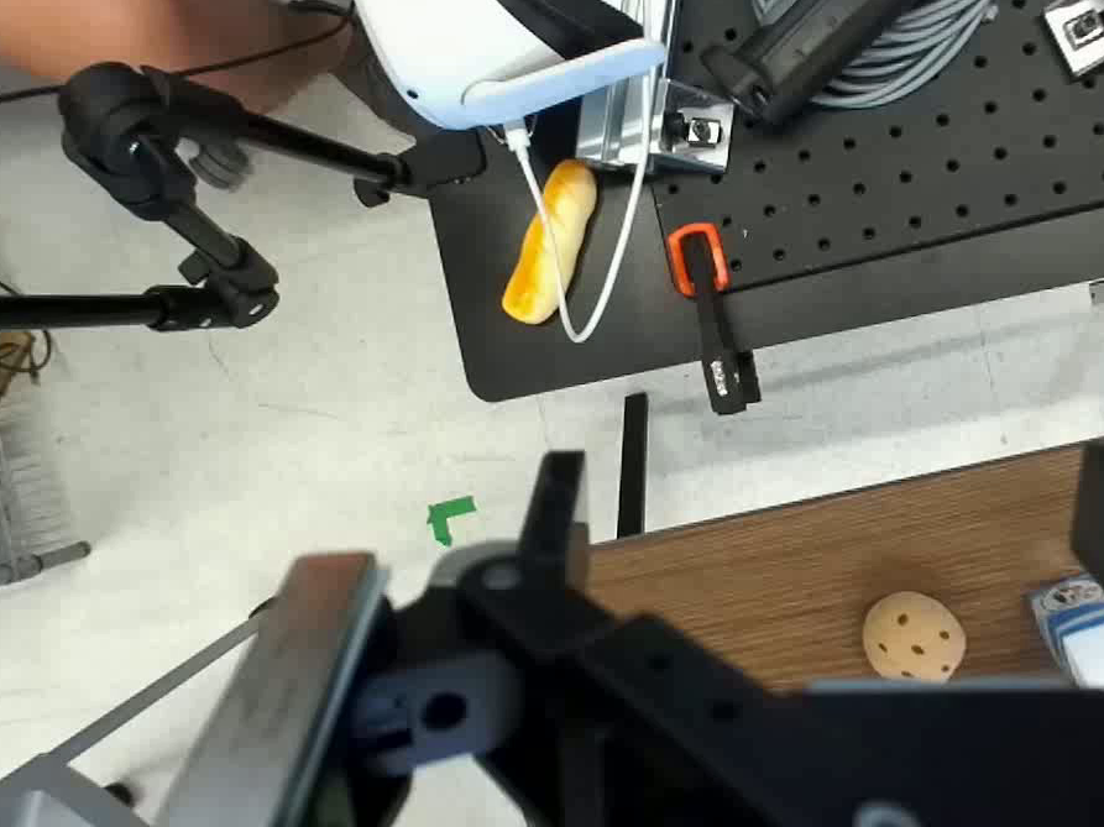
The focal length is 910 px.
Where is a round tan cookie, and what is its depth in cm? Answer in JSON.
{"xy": [916, 639], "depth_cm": 53.1}
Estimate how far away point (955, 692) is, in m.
0.096
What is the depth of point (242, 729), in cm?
8.7
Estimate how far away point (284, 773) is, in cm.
8.1
